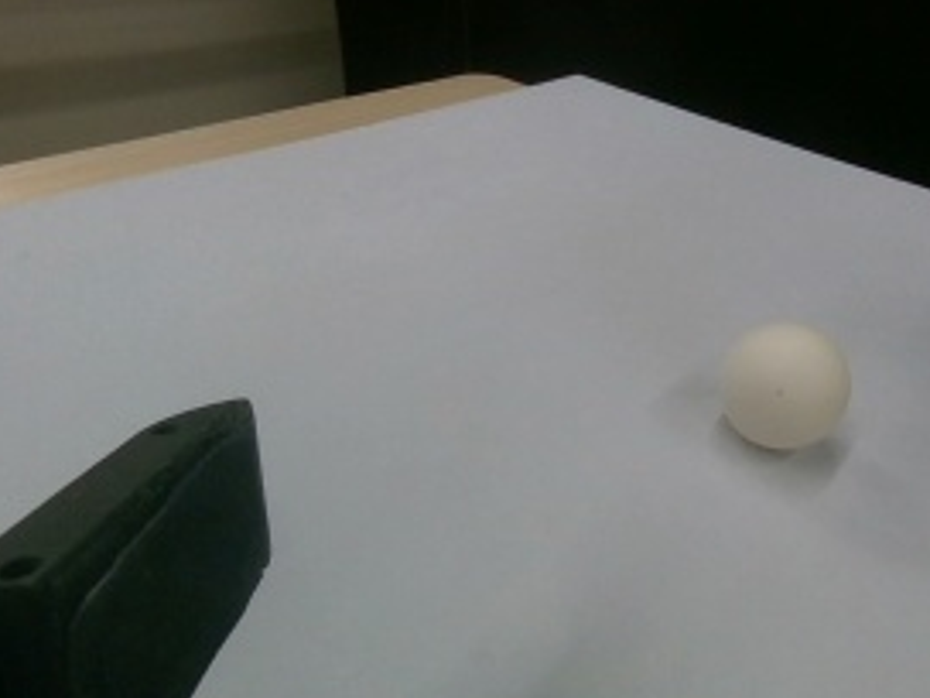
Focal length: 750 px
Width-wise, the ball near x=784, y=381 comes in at 4 centimetres.
